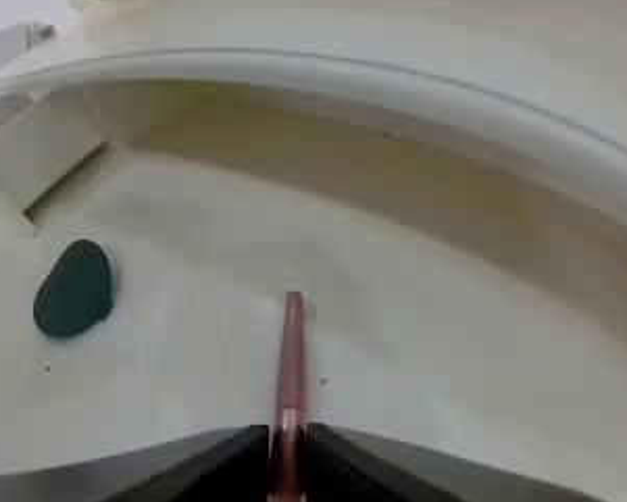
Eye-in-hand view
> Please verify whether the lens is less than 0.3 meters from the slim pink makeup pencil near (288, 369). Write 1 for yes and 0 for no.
1
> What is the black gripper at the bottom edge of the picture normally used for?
Grasping and holding objects
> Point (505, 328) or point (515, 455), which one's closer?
The closer one is point (515, 455).
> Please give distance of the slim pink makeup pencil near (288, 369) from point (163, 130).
I'd say 0.235 meters.
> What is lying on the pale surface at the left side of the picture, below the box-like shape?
It is a small, smooth, dark green object with a rounded shape.
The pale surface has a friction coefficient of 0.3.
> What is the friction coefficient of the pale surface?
0.3
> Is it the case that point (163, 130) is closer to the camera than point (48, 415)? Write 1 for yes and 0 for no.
0
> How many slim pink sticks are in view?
There is one slim pink stick.
